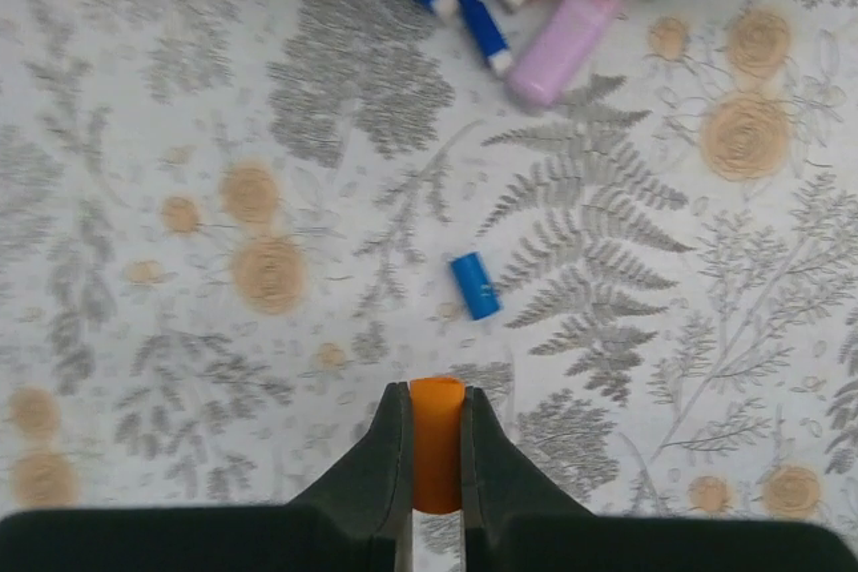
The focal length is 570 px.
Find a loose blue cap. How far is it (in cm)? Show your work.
Position in the image: (476, 285)
Endpoints: (462, 255), (488, 315)
Apparent size = √((488 - 462)² + (315 - 255)²) = 65 px
Physical size ≈ 3.1 cm
Depth = focal length · physical size / apparent size = 570 · 3.1 / 65 = 27.2 cm
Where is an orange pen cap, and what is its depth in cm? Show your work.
Position in the image: (436, 446)
Endpoints: (438, 378), (438, 514)
Apparent size = 514 - 378 = 136 px
Physical size ≈ 3.0 cm
Depth = focal length · physical size / apparent size = 570 · 3.0 / 136 = 12.6 cm
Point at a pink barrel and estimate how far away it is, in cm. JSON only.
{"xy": [560, 47], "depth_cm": 24.7}
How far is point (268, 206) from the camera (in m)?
0.287
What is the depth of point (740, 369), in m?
0.276
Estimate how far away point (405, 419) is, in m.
0.115
